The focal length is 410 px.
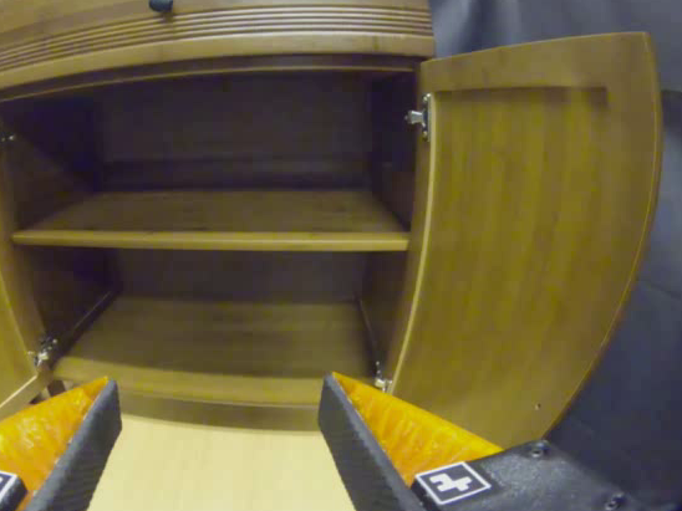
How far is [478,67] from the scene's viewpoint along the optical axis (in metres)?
0.27

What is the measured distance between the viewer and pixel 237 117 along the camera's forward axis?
705 millimetres

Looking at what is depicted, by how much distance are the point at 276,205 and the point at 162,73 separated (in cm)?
29.0

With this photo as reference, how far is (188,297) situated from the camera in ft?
2.68

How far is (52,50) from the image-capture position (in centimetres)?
30.4

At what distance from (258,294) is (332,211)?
36.9 cm

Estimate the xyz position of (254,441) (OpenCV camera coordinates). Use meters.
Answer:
(-0.116, 0.344, 0.568)

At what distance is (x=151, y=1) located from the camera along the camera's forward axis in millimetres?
294

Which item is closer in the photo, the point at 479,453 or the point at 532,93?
the point at 479,453

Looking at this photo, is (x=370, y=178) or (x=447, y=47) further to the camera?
(x=447, y=47)

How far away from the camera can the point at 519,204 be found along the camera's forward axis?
251 millimetres

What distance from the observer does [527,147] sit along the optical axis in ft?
0.77

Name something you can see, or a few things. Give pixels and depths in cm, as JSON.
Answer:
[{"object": "wooden shoe cabinet", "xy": [213, 23], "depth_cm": 32.9}, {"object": "dark knob", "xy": [161, 1], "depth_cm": 29.7}]

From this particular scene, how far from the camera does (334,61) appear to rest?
0.37 metres

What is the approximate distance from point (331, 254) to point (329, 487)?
519 millimetres

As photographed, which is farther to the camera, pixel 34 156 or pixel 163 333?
pixel 163 333

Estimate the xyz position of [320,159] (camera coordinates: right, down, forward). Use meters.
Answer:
(-0.035, -0.213, 0.764)

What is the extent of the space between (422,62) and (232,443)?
645 millimetres
